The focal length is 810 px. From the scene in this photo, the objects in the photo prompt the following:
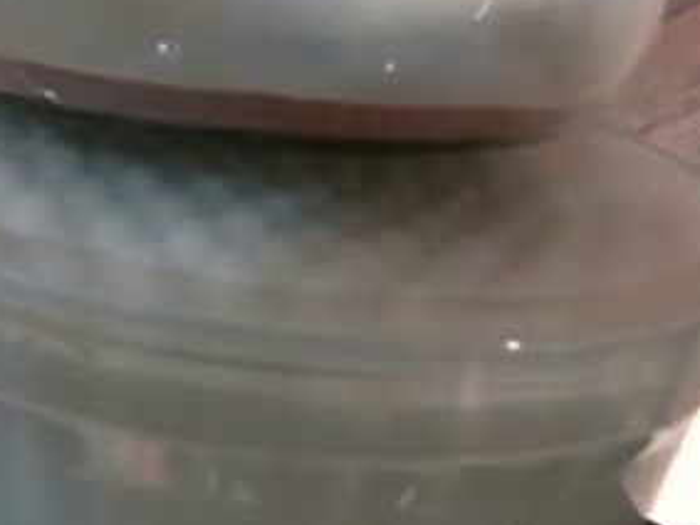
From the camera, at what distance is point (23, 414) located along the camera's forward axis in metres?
0.06

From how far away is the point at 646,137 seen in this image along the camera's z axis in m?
0.12

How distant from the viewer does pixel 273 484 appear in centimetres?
5.8

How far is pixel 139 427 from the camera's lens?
5.5cm

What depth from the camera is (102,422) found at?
5.5 cm

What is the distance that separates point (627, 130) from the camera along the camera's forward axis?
0.382 feet

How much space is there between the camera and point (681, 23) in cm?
10.9

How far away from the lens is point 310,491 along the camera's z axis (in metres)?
0.06
